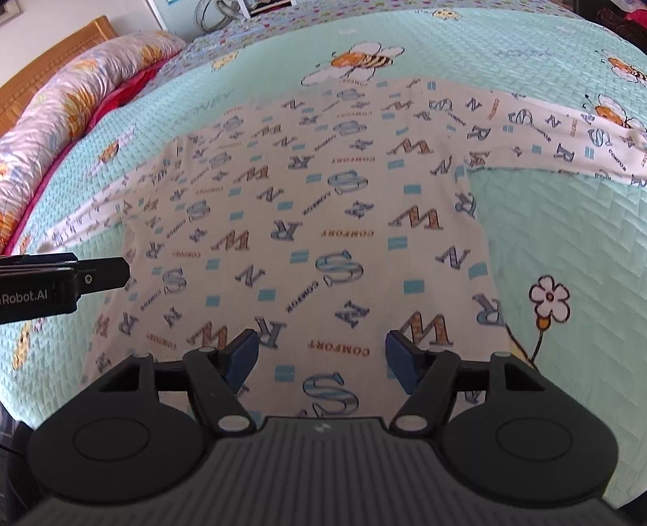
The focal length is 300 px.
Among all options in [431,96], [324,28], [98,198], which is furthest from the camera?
[324,28]

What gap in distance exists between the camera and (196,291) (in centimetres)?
22.1

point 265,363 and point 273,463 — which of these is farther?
point 265,363

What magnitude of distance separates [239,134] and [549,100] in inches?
15.12

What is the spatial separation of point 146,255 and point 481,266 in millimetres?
293

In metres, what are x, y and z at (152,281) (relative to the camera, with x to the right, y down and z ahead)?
(-0.158, 0.015, 0.243)

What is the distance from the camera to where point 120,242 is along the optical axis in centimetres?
30.5

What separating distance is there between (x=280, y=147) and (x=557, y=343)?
0.30 m

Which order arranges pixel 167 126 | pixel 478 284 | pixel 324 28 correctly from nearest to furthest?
pixel 478 284 → pixel 167 126 → pixel 324 28

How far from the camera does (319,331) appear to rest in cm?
17.7

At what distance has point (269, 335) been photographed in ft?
0.61

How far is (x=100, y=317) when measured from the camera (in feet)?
0.79

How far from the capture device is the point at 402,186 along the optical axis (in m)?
0.22

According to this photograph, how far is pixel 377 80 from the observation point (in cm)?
33.3

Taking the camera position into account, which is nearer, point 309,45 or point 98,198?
point 98,198

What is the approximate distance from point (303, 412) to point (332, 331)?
0.05m

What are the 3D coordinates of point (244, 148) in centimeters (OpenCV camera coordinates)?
(-9.2, -13.2, 31.7)

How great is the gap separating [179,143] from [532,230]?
453 millimetres

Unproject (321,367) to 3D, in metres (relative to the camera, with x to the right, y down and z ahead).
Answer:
(-0.002, 0.059, 0.165)

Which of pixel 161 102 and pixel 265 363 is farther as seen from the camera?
pixel 161 102

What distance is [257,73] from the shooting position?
48.2 cm

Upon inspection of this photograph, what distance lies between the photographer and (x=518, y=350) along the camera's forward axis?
136 millimetres

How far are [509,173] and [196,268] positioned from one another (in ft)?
0.88
